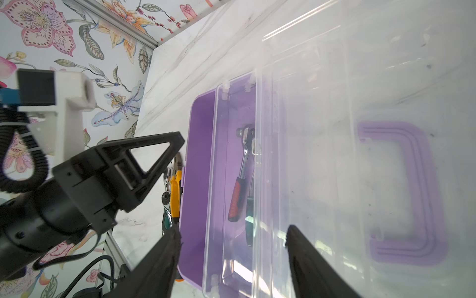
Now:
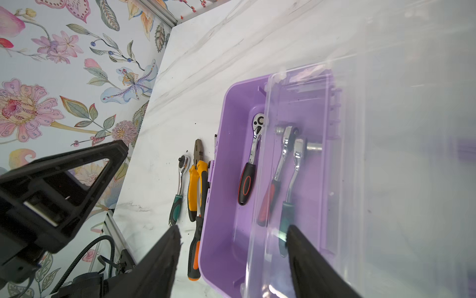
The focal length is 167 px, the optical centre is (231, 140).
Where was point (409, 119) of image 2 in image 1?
[339, 110]
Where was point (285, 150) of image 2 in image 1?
[246, 150]
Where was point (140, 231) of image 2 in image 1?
[136, 244]
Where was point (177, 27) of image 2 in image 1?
[158, 48]
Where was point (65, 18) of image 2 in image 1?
[52, 55]
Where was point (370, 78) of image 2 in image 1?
[309, 77]
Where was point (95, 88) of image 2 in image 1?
[86, 114]
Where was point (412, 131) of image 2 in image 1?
[342, 120]
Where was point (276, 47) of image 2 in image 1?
[237, 58]
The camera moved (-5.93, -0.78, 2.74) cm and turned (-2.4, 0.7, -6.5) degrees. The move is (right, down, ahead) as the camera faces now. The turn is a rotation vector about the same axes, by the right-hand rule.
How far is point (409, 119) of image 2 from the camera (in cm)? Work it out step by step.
Same point in image 1: (339, 110)
Lens distortion: small
With the camera's turn undone = (339, 110) rotated by (2.4, -0.7, 6.5) degrees = (340, 115)
Disparity in x = 340 - 409 = -69 px
Pixels from centre = 340 - 231 = 109 px
Depth = (focal length · move right - pixels from centre · move ahead) / disparity = (167 · (-5.93) - 109 · 2.74) / (-69) = (-990.31 - 298.66) / (-69) = -1288.97 / (-69) = 18.7 cm
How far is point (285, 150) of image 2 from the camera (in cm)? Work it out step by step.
Same point in image 1: (246, 150)
Lens distortion: small
With the camera's turn undone = (246, 150) rotated by (2.4, -0.7, 6.5) degrees = (243, 145)
Disparity in x = 243 - 285 = -42 px
Pixels from centre = 243 - 231 = 12 px
Depth = (focal length · move right - pixels from centre · move ahead) / disparity = (167 · (-5.93) - 12 · 2.74) / (-42) = (-990.31 - 32.88) / (-42) = -1023.19 / (-42) = 24.4 cm
